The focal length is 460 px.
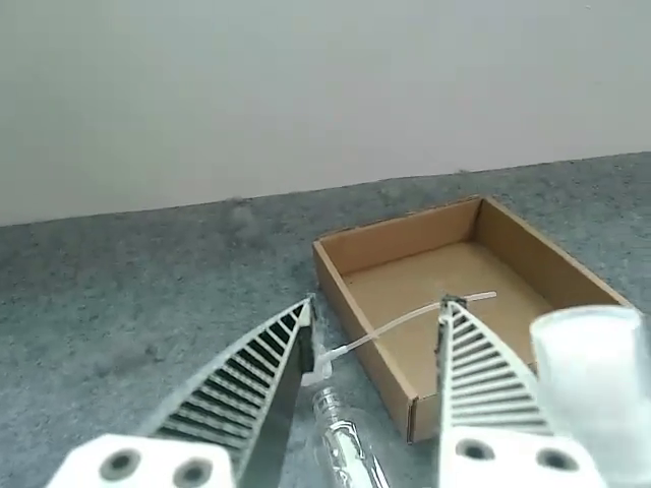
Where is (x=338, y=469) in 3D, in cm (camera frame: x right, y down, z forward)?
(0.7, 11.8, 24.1)

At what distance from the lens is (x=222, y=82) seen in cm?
41.6

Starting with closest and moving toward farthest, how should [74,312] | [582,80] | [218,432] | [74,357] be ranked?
[218,432] < [74,357] < [74,312] < [582,80]

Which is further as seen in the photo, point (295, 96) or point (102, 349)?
point (295, 96)

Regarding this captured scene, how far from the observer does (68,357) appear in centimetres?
31.9

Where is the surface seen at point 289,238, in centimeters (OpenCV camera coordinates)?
(-3.2, -0.5, 41.7)

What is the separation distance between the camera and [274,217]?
448 mm

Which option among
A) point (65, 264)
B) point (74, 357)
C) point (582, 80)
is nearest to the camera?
point (74, 357)

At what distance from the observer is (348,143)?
1.518ft

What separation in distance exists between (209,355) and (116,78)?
0.853 ft

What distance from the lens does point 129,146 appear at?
438mm

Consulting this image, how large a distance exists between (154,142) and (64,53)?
0.100 metres

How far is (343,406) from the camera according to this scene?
0.255 m

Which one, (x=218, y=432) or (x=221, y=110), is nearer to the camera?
(x=218, y=432)

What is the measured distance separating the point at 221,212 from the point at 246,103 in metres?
0.109

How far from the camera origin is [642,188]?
451 mm

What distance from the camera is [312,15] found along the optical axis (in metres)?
0.395

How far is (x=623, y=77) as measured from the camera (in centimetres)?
46.0

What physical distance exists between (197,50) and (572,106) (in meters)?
0.370

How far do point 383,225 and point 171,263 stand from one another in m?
0.185

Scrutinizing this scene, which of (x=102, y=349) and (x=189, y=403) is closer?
(x=189, y=403)

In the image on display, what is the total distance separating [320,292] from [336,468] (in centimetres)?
14.0

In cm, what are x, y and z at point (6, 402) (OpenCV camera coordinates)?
(-20.3, 10.1, 29.2)
